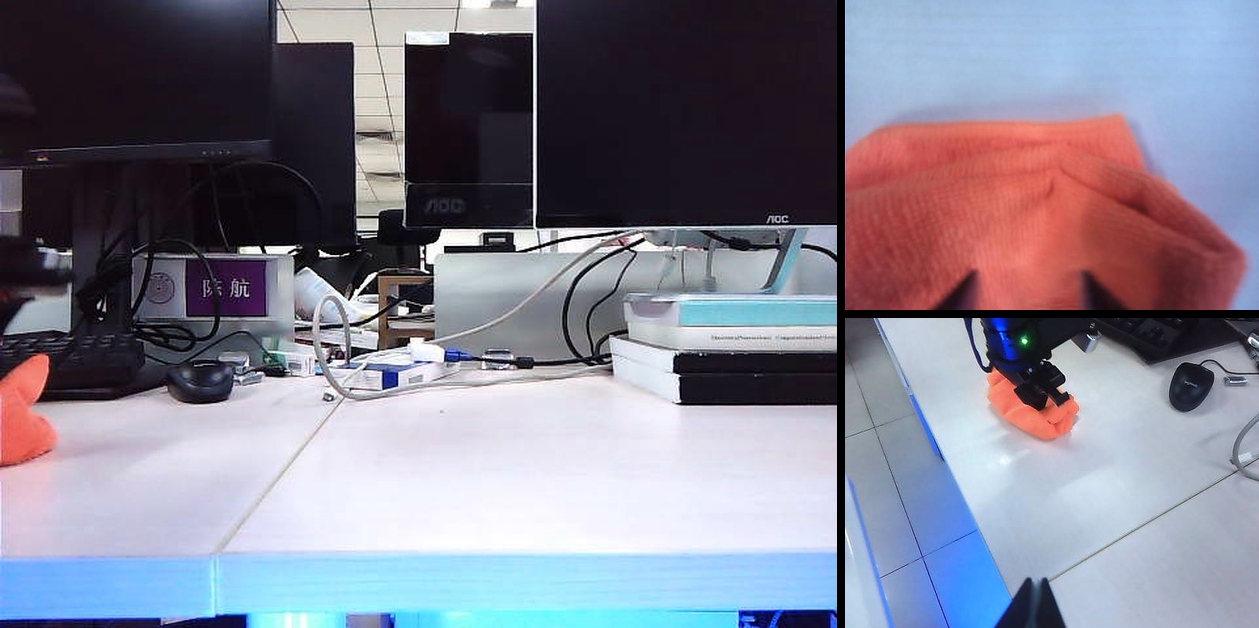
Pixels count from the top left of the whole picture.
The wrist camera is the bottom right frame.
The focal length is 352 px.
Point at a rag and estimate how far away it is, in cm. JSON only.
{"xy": [1041, 420], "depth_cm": 47.7}
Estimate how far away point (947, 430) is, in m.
0.508
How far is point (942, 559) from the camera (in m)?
1.162
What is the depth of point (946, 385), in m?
0.561
